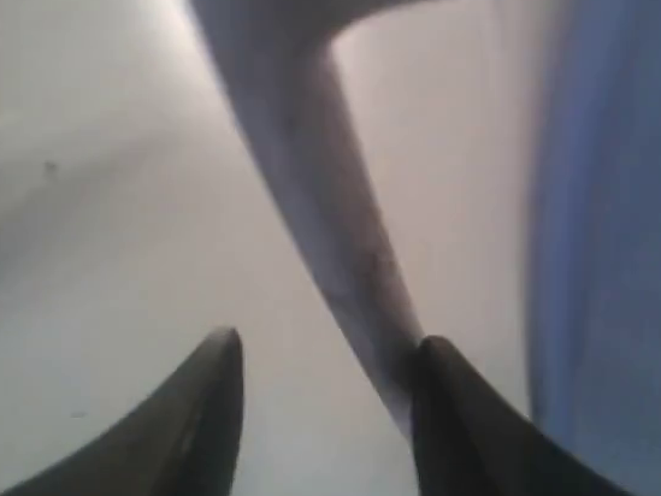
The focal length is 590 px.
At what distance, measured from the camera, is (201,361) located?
10.0cm

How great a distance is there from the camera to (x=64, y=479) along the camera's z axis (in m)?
0.067

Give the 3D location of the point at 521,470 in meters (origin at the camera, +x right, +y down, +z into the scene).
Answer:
(0.023, 0.027, 0.075)

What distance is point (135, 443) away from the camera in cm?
7.6

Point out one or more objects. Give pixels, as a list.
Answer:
- handle [306, 170]

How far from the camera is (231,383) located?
10.2 cm

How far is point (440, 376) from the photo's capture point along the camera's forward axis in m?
0.099

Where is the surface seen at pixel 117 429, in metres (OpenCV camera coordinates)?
(-0.028, 0.024, 0.080)

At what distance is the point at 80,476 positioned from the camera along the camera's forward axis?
68mm

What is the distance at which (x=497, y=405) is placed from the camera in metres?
0.092

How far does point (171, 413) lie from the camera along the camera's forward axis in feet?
0.275
